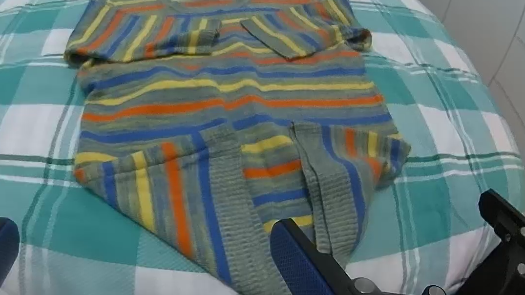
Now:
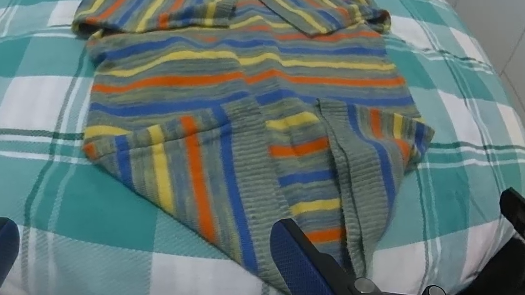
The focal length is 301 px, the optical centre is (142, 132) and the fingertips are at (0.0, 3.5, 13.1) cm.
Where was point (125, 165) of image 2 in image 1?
[111, 188]
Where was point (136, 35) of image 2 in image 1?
[123, 65]
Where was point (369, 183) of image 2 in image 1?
[339, 201]
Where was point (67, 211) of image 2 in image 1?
[60, 229]
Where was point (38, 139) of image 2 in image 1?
[33, 165]
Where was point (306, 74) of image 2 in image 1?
[284, 98]
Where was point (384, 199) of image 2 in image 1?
[354, 215]
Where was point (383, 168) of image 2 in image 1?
[353, 186]
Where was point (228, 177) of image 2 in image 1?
[205, 198]
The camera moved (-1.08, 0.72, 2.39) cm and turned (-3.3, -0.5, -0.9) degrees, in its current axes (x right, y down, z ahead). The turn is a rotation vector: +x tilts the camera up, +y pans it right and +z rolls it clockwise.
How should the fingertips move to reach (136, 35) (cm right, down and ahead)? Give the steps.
Same point in image 1: (123, 65)
Lens distortion: too large to triangulate
Estimated depth ~ 31.8 cm
Right of the camera ~ -0.7 cm
Down from the camera ~ -10.6 cm
Offset = (right, down, depth) - fingertips = (-0.7, -10.6, 31.8) - (0.0, 3.5, 13.1) = (-0.7, -14.1, 18.7) cm
Between the fingers? no
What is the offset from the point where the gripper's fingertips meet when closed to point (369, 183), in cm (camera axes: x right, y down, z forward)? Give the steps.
Same point in image 1: (339, 201)
Lens distortion: too large to triangulate
Estimated depth ~ 17.3 cm
Right of the camera ~ 16.8 cm
Down from the camera ~ 3.8 cm
Offset = (right, down, depth) - fingertips = (16.8, 3.8, 17.3) - (0.0, 3.5, 13.1) = (16.8, 0.3, 4.2) cm
Between the fingers? no
